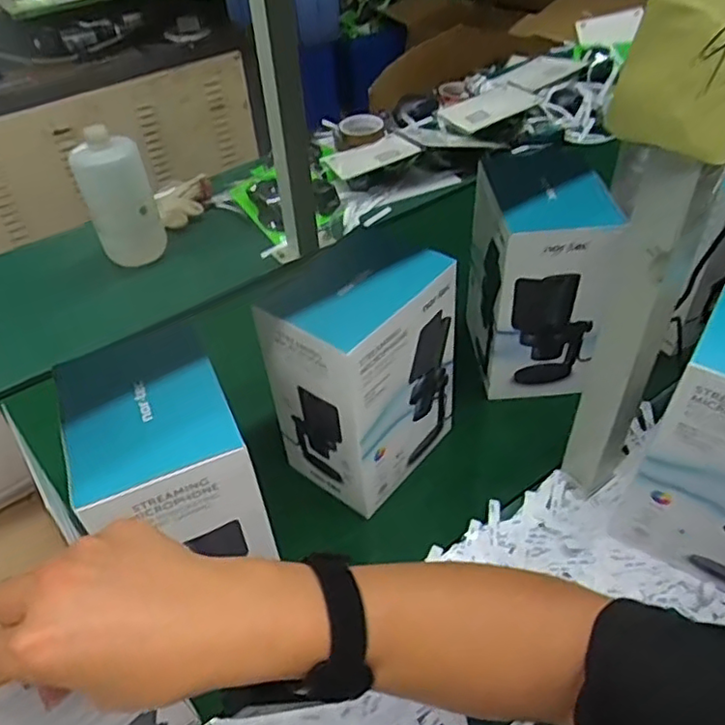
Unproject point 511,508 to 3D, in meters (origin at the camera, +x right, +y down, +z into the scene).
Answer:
(0.151, 0.148, 0.642)

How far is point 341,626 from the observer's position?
325 millimetres

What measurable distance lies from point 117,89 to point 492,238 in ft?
5.326

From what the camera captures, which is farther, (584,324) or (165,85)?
(165,85)

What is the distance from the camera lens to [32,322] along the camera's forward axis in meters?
0.906

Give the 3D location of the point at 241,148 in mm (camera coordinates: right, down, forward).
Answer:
(-419, -740, 2195)

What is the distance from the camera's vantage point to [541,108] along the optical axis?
124.4 cm

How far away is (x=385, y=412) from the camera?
23.14 inches

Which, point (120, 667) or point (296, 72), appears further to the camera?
point (296, 72)

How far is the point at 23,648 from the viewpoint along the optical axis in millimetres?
277

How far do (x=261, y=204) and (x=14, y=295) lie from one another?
1.323 feet

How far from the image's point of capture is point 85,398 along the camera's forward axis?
68.8 cm

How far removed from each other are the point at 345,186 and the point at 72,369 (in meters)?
0.591

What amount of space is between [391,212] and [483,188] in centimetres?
41.8

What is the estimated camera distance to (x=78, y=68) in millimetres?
1771

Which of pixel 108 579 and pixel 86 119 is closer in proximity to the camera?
pixel 108 579

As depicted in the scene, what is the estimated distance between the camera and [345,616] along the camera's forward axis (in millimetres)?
328

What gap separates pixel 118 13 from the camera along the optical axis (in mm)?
1752

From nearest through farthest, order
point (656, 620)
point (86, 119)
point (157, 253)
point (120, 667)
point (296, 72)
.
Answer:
point (120, 667)
point (656, 620)
point (296, 72)
point (157, 253)
point (86, 119)

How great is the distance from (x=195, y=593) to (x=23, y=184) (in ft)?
6.269

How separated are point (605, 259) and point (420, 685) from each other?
0.366m

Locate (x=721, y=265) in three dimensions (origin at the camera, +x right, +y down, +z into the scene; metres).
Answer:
(0.431, -0.117, 0.762)

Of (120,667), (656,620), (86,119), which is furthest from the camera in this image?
(86,119)
